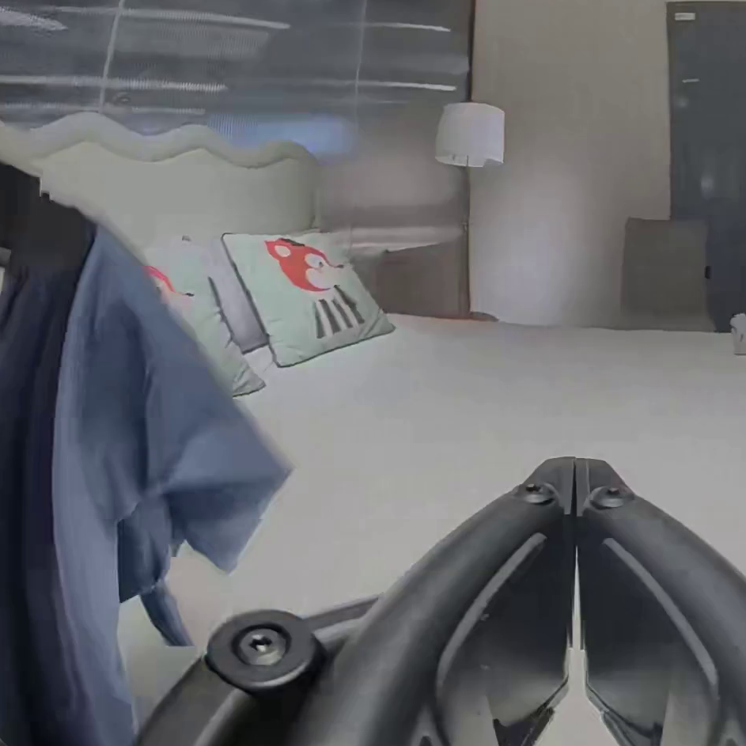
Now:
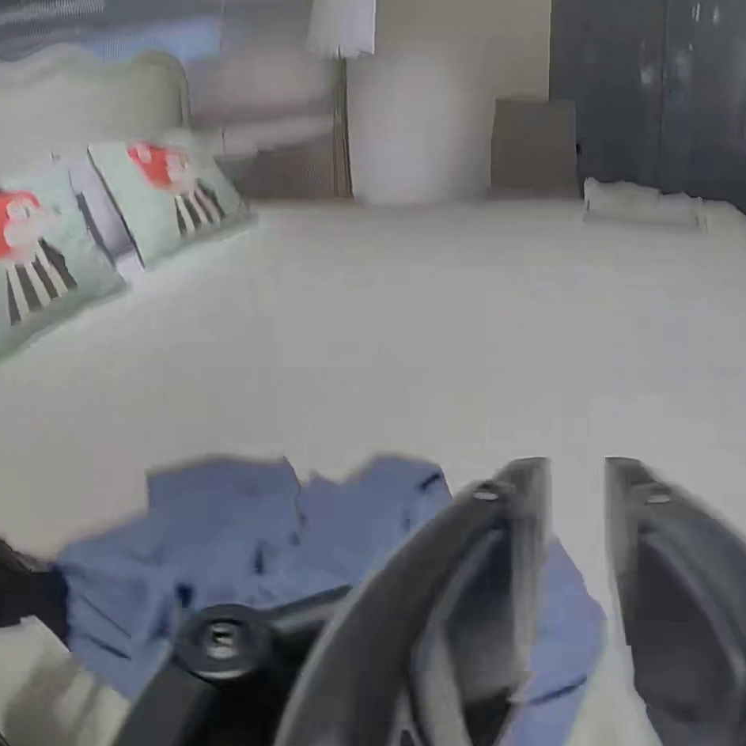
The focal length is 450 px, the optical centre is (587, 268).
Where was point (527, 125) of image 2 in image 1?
[660, 252]
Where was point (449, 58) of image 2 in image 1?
[571, 173]
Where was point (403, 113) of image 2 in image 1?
[525, 225]
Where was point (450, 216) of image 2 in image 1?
[597, 341]
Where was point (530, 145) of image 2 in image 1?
[659, 264]
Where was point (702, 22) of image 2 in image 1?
out of view
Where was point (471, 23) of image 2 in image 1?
[591, 139]
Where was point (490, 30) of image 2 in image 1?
[611, 147]
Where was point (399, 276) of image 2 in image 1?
[567, 408]
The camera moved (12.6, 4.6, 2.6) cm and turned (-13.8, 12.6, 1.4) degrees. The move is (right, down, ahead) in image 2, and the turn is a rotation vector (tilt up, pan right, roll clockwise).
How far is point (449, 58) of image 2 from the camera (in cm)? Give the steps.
Same point in image 1: (571, 173)
Lens distortion: too large to triangulate
Estimated depth: about 253.6 cm
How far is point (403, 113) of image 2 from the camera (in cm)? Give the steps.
Same point in image 1: (525, 225)
Lens distortion: too large to triangulate
Estimated depth: about 261.6 cm
